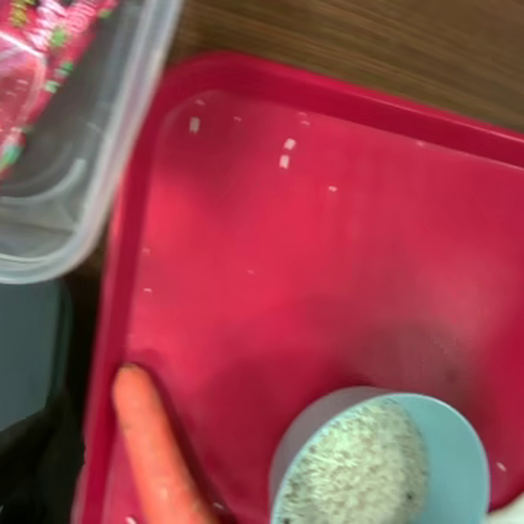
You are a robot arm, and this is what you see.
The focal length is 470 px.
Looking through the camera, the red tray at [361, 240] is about 10.5 inches away.
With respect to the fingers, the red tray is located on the right.
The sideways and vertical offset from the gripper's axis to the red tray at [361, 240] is 1.2 inches to the right and 1.3 inches down.
